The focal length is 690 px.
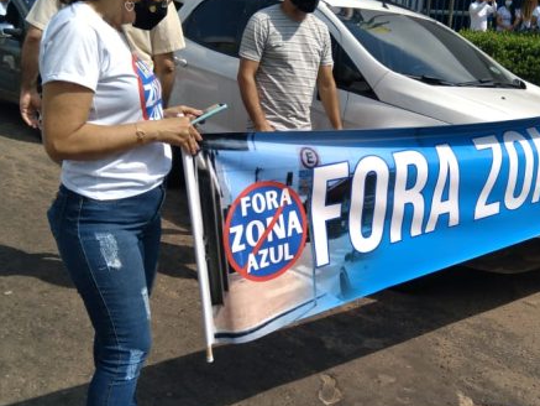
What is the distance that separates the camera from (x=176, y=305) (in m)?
4.20

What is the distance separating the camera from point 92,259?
7.15 ft

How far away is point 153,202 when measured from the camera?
232cm

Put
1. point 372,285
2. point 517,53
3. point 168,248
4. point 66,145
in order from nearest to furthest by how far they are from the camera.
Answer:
point 66,145
point 372,285
point 168,248
point 517,53

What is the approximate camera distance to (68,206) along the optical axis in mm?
2212

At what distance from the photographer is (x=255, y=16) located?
408 cm

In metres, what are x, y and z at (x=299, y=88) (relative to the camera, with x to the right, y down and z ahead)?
(0.18, -0.68, 4.17)

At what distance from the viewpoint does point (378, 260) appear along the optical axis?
303cm

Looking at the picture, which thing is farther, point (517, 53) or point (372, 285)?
point (517, 53)

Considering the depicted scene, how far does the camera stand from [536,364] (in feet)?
11.8

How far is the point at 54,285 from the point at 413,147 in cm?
250

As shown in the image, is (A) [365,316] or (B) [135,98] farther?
(A) [365,316]

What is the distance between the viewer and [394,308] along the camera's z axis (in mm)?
4230

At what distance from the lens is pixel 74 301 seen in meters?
4.18

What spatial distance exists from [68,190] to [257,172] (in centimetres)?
68

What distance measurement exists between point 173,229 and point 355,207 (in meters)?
2.86

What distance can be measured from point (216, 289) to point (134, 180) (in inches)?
20.2

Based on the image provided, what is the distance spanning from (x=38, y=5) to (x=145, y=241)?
2315mm

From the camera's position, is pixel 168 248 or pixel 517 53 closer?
pixel 168 248

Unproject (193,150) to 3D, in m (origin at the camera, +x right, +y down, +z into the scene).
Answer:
(-0.24, -0.17, 2.24)

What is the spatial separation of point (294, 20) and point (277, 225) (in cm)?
189

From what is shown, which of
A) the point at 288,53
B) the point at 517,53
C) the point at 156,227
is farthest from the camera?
the point at 517,53

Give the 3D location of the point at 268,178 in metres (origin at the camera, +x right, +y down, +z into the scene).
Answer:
(0.00, -0.09, 2.58)
